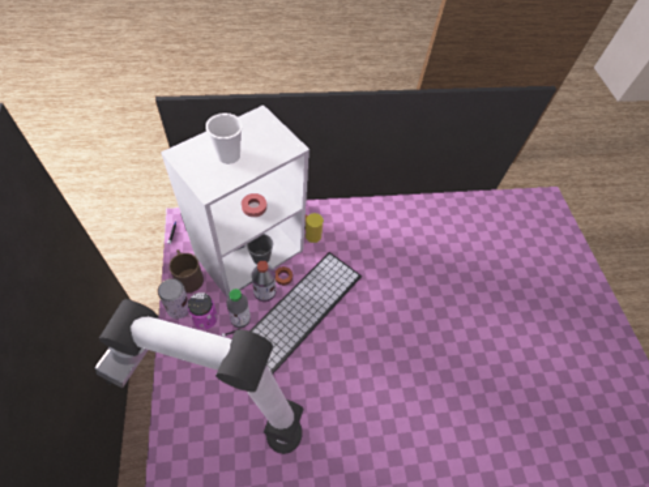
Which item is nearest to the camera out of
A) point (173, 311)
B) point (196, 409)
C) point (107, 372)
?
point (107, 372)

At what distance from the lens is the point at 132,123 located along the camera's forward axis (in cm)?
268.1

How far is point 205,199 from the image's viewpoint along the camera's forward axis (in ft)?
3.108

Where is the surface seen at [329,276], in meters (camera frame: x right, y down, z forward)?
(0.016, 0.098, 1.353)

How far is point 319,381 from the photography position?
1195mm

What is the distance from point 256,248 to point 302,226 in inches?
6.89

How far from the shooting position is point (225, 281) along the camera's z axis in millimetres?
1226

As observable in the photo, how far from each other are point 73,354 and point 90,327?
15.5cm

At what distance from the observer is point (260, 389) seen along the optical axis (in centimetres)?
74.7

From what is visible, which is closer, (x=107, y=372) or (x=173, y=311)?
(x=107, y=372)

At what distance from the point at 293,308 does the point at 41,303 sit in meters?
0.670

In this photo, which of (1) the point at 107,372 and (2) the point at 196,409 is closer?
(1) the point at 107,372

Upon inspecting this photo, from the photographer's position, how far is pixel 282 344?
1227 millimetres

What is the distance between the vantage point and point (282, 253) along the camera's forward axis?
54.68 inches

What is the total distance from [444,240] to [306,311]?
0.523 m

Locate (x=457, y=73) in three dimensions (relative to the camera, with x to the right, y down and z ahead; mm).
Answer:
(621, -791, 2109)

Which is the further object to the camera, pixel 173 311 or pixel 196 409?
pixel 173 311

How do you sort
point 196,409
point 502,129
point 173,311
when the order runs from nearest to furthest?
point 196,409
point 173,311
point 502,129

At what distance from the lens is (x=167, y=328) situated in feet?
2.413

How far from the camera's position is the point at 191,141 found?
1.035m

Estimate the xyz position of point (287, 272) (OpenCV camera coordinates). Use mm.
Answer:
(-109, 87, 1351)

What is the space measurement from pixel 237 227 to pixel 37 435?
72.2 cm

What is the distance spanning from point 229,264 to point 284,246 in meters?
0.177
